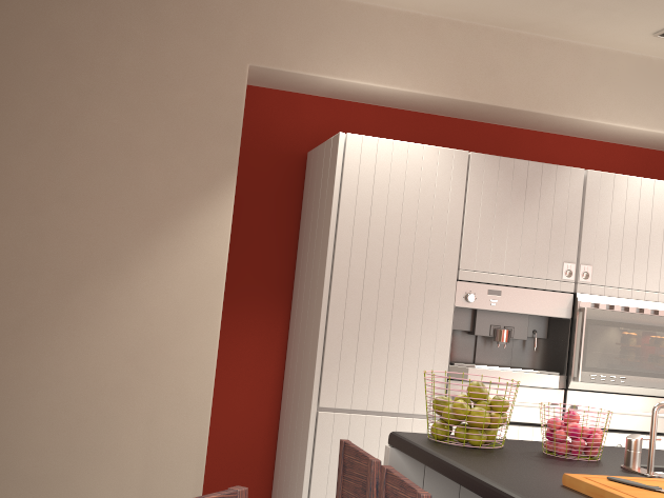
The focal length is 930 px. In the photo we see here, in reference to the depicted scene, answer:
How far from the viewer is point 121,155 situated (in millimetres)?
4420

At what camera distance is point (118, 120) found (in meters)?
4.42

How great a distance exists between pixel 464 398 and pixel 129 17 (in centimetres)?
248

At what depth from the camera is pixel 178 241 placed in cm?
447

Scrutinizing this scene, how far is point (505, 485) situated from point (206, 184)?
248 cm

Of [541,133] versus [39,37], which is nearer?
[39,37]

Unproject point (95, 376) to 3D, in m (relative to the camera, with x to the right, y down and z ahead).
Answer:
(-1.10, 0.59, 4.36)

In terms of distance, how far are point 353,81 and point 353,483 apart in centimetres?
237

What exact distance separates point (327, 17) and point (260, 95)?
0.60 metres

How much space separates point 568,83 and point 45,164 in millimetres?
2716

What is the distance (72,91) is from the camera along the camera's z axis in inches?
172

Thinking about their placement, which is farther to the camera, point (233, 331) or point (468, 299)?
point (233, 331)

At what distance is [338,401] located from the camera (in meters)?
4.31

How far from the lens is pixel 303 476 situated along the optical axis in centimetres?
428

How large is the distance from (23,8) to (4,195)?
2.84 feet

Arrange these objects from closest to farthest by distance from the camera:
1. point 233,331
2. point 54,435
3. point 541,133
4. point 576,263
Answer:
1. point 54,435
2. point 576,263
3. point 233,331
4. point 541,133

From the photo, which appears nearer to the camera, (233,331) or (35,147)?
(35,147)

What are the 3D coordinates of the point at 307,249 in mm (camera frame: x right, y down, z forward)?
(-123, 0, 4764)

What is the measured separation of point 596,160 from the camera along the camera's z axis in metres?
5.49

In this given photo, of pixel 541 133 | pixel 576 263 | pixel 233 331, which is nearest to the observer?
pixel 576 263

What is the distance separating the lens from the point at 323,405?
14.1 feet

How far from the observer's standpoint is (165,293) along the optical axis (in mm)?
4446

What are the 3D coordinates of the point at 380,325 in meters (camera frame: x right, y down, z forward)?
(0.23, 0.36, 4.37)
